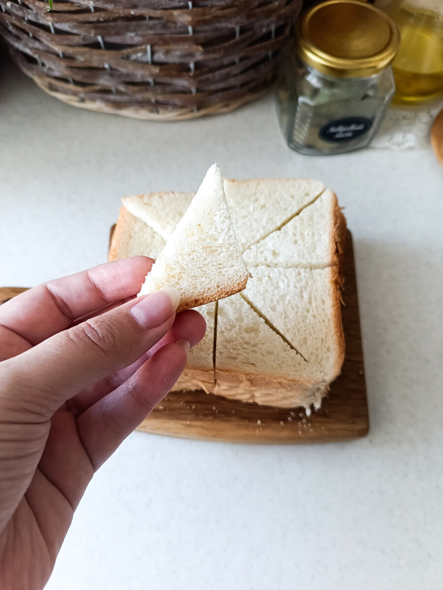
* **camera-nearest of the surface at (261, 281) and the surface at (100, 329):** surface at (100, 329)
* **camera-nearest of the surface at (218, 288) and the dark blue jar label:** surface at (218, 288)
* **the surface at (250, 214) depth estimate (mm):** 427
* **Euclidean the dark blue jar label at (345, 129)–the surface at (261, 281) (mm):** 132
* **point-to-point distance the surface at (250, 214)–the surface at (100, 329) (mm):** 155
